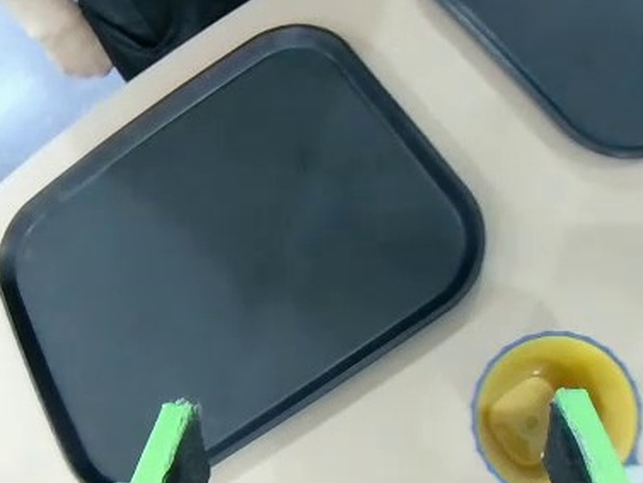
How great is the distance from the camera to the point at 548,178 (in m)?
0.406

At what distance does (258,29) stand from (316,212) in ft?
0.586

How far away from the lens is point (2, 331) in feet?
1.556

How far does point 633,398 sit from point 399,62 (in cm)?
30.9

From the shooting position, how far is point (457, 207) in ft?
1.341

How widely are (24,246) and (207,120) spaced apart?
0.192 m

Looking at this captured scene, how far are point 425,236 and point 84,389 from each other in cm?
27.6

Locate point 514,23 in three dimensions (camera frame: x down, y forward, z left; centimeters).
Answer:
(-17.1, 44.5, -14.8)

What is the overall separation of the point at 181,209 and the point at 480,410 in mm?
282

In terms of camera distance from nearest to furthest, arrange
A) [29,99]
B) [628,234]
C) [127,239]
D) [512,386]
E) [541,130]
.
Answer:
[512,386]
[628,234]
[541,130]
[127,239]
[29,99]

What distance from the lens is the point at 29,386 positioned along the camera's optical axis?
1.486ft

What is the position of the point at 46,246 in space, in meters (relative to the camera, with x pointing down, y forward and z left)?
(0.004, 0.482, 0.230)

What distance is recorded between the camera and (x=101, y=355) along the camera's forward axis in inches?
17.34

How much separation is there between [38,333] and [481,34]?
16.49 inches

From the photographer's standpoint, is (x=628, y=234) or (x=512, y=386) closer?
(x=512, y=386)

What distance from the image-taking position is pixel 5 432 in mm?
446

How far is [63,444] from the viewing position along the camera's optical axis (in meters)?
0.413

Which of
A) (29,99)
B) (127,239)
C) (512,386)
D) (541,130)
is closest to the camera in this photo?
(512,386)

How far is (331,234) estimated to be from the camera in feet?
1.399

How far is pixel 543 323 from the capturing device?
37.9 cm

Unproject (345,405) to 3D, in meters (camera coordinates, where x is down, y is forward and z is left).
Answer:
(0.107, 0.393, -0.015)

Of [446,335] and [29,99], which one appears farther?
[29,99]

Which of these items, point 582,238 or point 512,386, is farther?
point 582,238
